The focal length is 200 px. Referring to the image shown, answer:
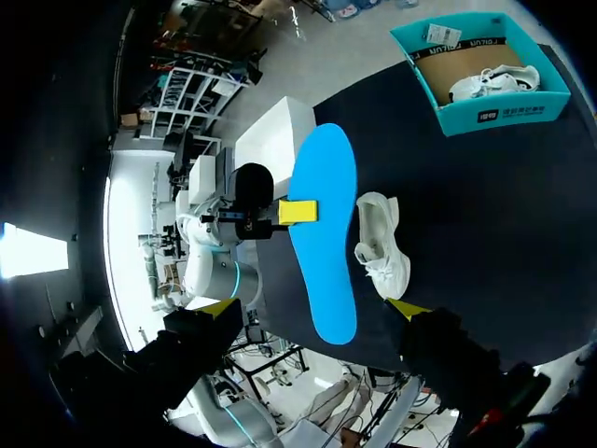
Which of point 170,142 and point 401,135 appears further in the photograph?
point 170,142

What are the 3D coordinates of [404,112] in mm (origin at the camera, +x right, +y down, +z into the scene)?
(259, -331, 437)

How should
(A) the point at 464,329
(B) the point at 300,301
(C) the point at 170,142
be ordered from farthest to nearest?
1. (C) the point at 170,142
2. (B) the point at 300,301
3. (A) the point at 464,329

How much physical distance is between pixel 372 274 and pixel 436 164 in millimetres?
324

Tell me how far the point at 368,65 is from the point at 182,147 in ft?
10.53

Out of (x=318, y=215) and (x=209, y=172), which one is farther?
(x=209, y=172)

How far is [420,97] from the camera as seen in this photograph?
39.4cm

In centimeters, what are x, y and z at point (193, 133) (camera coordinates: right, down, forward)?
(-293.3, -238.2, 374.7)

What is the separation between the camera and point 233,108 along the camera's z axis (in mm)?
2865

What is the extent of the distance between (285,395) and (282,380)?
513 millimetres

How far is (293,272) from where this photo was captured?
2.564 feet

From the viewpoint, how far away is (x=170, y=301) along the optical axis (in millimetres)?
1085

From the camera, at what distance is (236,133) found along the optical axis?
2.73 m

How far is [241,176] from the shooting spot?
259mm

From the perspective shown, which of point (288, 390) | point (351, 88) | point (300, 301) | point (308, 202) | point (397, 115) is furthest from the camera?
point (288, 390)

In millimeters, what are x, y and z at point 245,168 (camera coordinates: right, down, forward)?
(-97, -89, 264)

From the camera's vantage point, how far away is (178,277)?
11.381 feet

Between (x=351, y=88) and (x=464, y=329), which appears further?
(x=351, y=88)

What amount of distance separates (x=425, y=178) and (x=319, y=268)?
1.295 feet

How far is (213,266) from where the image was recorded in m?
0.33

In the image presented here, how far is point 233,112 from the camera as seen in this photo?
2.86 meters

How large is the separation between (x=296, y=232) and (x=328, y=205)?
0.05 m

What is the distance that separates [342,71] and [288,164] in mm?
1561
